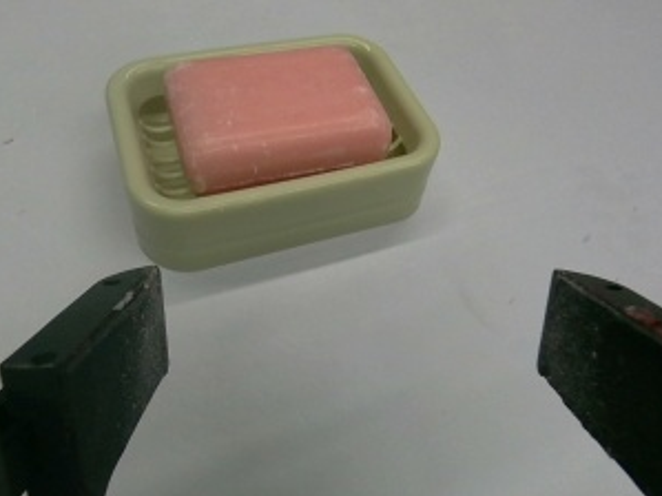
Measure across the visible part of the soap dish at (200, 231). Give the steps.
True size ≈ 11.9 cm
Edges: (125, 175), (421, 108)
Apparent size = √((421 − 125)² + (175 − 108)²) = 303 px
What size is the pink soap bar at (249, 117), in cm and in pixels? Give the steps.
True size ≈ 7.4 cm
Edges: (176, 132), (374, 93)
Apparent size = √((374 − 176)² + (132 − 93)²) = 202 px
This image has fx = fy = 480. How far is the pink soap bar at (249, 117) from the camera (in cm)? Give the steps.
Depth = focal length × true size / apparent size = 480 × 7.4 / 202 = 17.6 cm
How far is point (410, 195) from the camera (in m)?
0.196
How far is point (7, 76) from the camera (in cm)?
22.9
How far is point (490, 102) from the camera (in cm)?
25.7
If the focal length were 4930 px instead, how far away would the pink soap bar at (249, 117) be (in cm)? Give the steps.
Depth = focal length × true size / apparent size = 4930 × 7.4 / 202 = 180.6 cm
